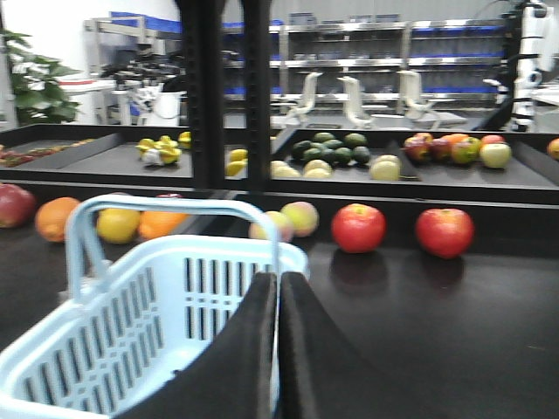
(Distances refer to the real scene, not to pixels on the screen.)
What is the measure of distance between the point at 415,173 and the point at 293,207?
453mm

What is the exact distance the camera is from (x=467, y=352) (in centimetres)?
54.5

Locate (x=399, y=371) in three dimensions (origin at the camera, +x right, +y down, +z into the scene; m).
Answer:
(0.146, 0.208, 0.516)

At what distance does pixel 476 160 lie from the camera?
4.792 feet

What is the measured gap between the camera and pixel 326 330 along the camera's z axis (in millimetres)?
87

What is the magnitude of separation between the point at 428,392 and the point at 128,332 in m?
0.334

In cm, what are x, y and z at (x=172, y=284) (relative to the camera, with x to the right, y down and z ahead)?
(-12.5, 10.7, 52.3)

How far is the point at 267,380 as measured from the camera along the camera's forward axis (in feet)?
0.229

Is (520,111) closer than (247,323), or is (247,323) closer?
(247,323)

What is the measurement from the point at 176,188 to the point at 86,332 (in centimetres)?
63.5

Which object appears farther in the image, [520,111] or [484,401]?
[520,111]

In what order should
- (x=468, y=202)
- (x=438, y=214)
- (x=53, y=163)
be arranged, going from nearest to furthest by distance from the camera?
(x=438, y=214) < (x=468, y=202) < (x=53, y=163)

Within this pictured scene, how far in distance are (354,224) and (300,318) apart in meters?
0.703

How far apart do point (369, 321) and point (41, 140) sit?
1840mm

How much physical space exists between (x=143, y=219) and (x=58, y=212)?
172 millimetres

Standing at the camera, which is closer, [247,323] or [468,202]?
[247,323]

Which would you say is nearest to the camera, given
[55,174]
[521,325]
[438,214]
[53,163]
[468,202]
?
[521,325]

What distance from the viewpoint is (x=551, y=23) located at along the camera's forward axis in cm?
209.6

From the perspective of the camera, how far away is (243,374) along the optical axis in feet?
0.229

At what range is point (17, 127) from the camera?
1.889 meters

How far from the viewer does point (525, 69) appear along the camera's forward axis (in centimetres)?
215.3

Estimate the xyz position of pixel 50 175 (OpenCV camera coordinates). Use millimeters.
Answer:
(-608, -54, 1174)

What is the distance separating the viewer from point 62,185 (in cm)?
105.0
